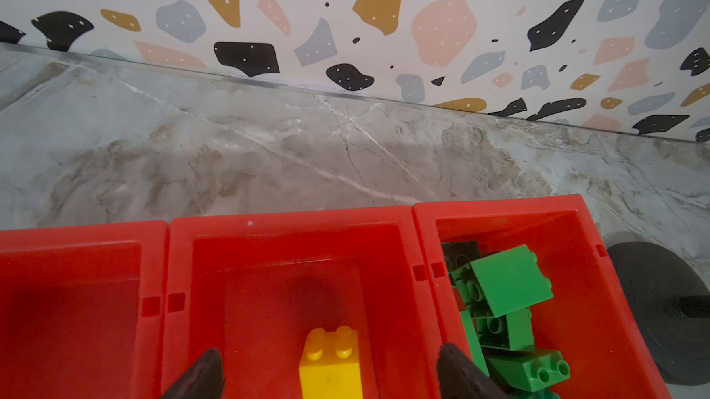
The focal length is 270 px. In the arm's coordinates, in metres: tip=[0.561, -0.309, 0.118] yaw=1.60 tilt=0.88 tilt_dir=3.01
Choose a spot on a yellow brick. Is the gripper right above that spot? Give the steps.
Yellow brick: at (329, 366)
Spot straight below the gripper: (305, 355)
Error right in the image ~ 0.012 m
Error up in the image ~ -0.004 m
Image right, in the arm's axes = (cos(yaw), sin(yaw)) = (cos(1.60), sin(1.60)) = (-0.029, 1.000)
Image up, in the arm's axes = (-sin(yaw), cos(yaw)) = (-1.000, -0.029)
Move = error right * image right + error up * image up = 0.012 * (-0.029, 1.000) + (-0.004) * (-1.000, -0.029) = (0.004, 0.012) m
Goal = tip + move = (0.561, -0.309) + (0.004, 0.012) = (0.565, -0.297) m
Length of the move = sqrt(0.004**2 + 0.012**2) = 0.013 m
Lined up (within 0.02 m)? 0.013 < 0.02, so yes
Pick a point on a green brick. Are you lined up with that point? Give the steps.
Green brick: at (501, 283)
Spot straight below the gripper: (305, 355)
Error right in the image ~ 0.114 m
Error up in the image ~ 0.036 m
Image right, in the arm's axes = (cos(yaw), sin(yaw)) = (cos(1.60), sin(1.60)) = (-0.029, 1.000)
Image up, in the arm's axes = (-sin(yaw), cos(yaw)) = (-1.000, -0.029)
Move = error right * image right + error up * image up = 0.114 * (-0.029, 1.000) + 0.036 * (-1.000, -0.029) = (-0.039, 0.113) m
Goal = tip + move = (0.561, -0.309) + (-0.039, 0.113) = (0.522, -0.196) m
Length of the move = sqrt((-0.039)**2 + 0.113**2) = 0.120 m
Lined up (within 0.02 m)? 0.120 >= 0.02, so no
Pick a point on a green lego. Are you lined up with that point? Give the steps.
Green lego: at (531, 372)
Spot straight below the gripper: (305, 355)
Error right in the image ~ 0.142 m
Error up in the image ~ -0.011 m
Image right, in the arm's axes = (cos(yaw), sin(yaw)) = (cos(1.60), sin(1.60)) = (-0.029, 1.000)
Image up, in the arm's axes = (-sin(yaw), cos(yaw)) = (-1.000, -0.029)
Move = error right * image right + error up * image up = 0.142 * (-0.029, 1.000) + (-0.011) * (-1.000, -0.029) = (0.007, 0.142) m
Goal = tip + move = (0.561, -0.309) + (0.007, 0.142) = (0.568, -0.167) m
Length of the move = sqrt(0.007**2 + 0.142**2) = 0.142 m
Lined up (within 0.02 m)? 0.142 >= 0.02, so no
